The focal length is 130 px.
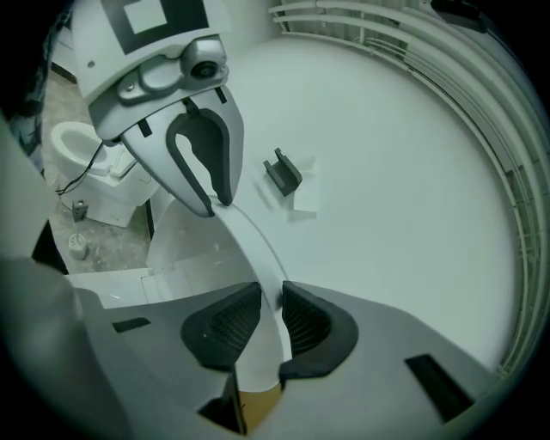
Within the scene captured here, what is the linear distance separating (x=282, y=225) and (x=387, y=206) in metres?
0.457

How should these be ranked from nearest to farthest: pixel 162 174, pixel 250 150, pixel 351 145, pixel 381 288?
1. pixel 162 174
2. pixel 381 288
3. pixel 351 145
4. pixel 250 150

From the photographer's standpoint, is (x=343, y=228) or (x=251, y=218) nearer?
(x=343, y=228)

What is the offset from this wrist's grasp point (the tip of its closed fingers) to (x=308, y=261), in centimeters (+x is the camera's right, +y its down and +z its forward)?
(14.3, 12.6, 39.5)

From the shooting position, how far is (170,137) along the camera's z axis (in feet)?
0.231

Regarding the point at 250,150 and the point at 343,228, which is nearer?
the point at 343,228

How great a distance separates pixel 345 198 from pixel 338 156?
0.670 ft

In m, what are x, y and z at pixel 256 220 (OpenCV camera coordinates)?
(-0.080, 0.015, 0.588)

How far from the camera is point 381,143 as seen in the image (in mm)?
481

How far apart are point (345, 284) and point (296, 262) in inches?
8.52

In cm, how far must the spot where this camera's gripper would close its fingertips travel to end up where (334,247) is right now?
45.4

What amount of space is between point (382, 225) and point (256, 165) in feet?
2.099

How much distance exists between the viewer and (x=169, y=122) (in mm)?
63

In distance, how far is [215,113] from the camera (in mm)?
88

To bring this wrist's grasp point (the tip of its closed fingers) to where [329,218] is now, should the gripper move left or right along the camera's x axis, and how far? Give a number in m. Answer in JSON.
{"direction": "right", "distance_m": 0.231}

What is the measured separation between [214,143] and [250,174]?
542mm

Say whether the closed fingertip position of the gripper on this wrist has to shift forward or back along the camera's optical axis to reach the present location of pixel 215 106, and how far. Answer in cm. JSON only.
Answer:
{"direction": "back", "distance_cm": 2.2}

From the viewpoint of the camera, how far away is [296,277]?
1.648ft

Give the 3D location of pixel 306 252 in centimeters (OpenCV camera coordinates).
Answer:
(13.0, 14.1, 50.9)

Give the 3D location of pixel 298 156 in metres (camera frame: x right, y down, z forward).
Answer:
(0.101, -0.249, 0.506)

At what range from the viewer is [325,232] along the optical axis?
1.647 ft

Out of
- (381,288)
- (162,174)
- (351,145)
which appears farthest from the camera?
(351,145)

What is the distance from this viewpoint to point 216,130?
0.104 m

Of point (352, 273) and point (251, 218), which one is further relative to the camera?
point (251, 218)

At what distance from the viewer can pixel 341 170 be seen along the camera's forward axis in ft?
1.710

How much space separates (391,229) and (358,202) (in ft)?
0.586

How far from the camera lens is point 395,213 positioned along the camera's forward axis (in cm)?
43.0
